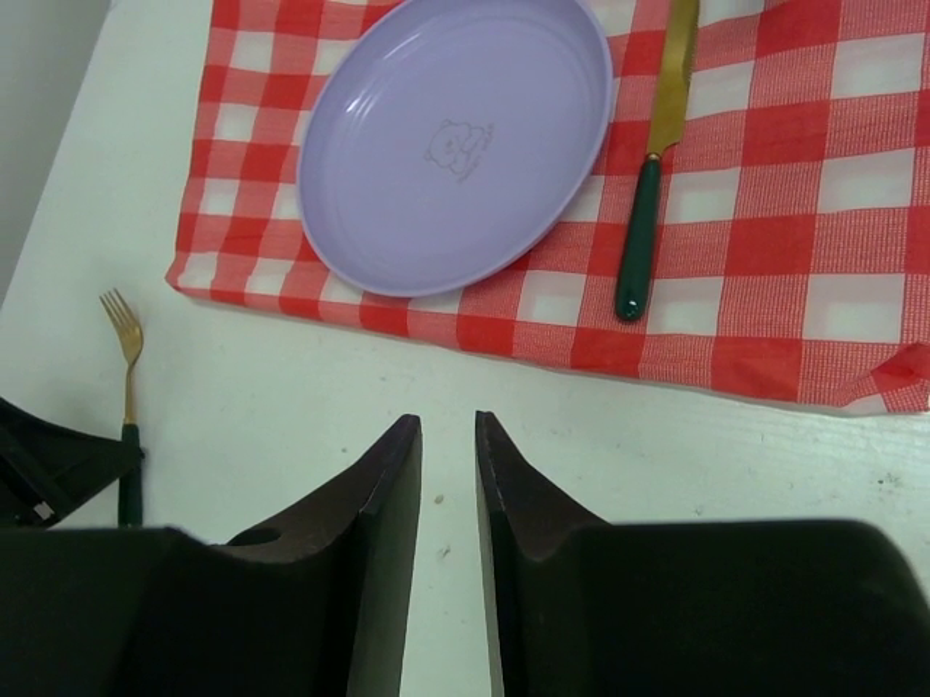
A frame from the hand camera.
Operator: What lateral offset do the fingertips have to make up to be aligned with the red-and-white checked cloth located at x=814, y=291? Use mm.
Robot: Estimate: 144 mm right.
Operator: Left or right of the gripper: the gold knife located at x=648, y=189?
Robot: I'd say right.
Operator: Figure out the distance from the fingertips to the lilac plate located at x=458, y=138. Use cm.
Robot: Close to 23.6 cm.
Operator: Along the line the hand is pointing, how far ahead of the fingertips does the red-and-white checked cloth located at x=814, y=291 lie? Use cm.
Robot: Close to 8.3 cm.
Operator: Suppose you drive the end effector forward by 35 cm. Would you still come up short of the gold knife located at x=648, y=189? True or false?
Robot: false
